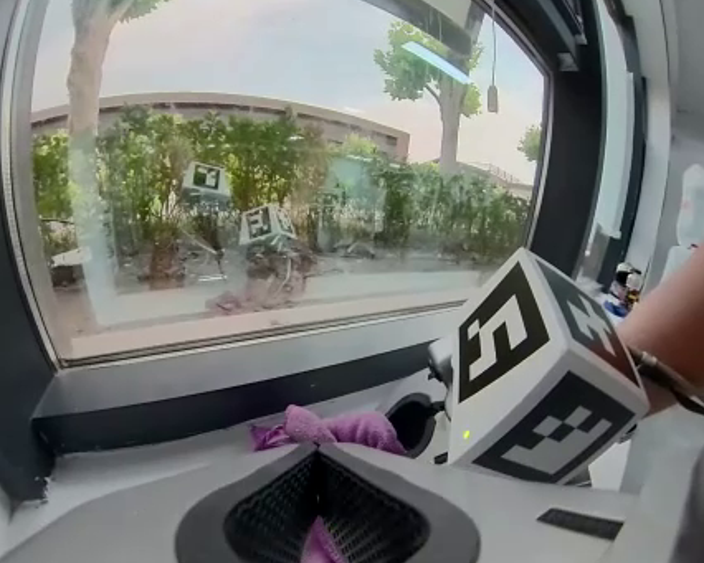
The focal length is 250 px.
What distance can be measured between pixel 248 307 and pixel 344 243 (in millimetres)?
145

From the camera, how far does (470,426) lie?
3.17 inches

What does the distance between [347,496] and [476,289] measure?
1.768 ft

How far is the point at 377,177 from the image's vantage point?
0.326 m

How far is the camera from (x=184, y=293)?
230 millimetres

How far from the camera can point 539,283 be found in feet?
0.284

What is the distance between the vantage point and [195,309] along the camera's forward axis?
24.1 cm

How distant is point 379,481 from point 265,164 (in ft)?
0.915

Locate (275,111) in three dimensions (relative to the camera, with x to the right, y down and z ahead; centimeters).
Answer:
(-7.4, -18.3, 23.7)

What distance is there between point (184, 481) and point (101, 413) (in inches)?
6.51

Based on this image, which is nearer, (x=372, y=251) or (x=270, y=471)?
(x=270, y=471)

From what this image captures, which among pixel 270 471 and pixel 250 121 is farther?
pixel 250 121

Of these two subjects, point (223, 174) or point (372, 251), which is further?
point (372, 251)

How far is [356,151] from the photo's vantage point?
0.982 feet

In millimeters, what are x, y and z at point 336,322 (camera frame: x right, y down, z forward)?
(-20, 54, 325)

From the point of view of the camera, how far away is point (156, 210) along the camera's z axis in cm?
19.7

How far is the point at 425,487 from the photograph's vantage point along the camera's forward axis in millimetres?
62

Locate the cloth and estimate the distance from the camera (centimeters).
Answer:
(328, 431), 15.9 centimeters
